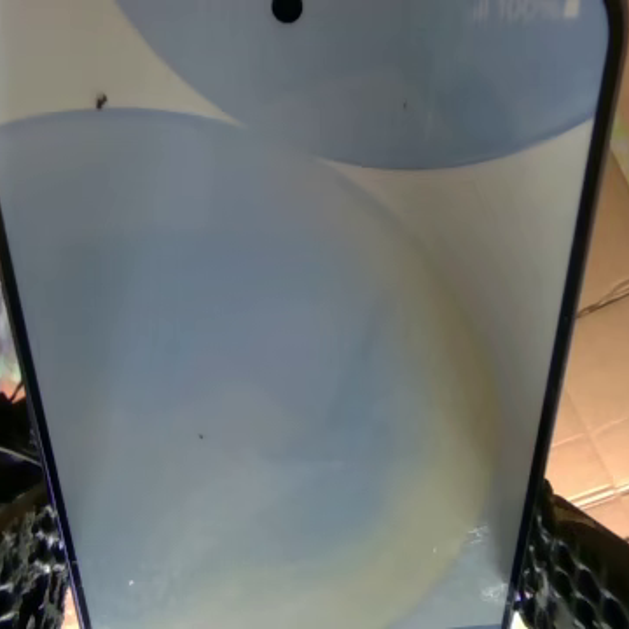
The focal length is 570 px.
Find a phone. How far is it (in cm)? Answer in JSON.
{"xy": [292, 173], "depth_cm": 6.6}
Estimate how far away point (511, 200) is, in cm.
6.7
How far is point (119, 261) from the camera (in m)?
0.070
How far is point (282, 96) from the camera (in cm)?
6.3
